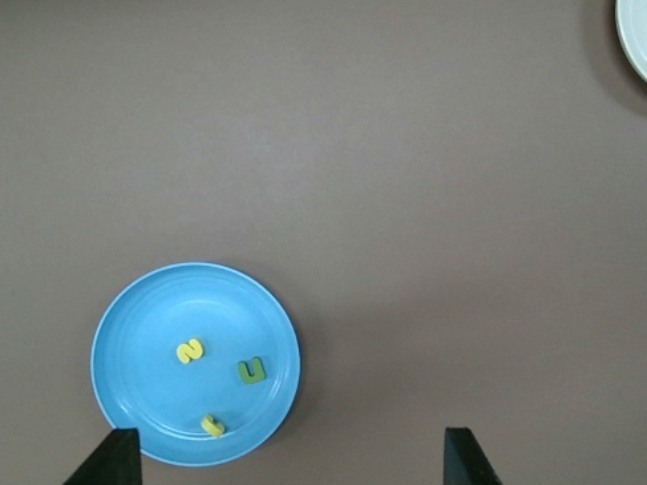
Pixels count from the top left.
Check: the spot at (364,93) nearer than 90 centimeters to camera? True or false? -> true
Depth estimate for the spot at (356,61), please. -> 50.9 centimeters
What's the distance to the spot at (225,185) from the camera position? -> 50.9 centimeters
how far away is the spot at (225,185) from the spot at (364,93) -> 16.5 centimeters
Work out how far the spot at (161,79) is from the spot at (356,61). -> 19.2 centimeters
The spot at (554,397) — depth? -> 53.1 centimeters
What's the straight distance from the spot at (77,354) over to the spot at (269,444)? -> 21.1 centimeters
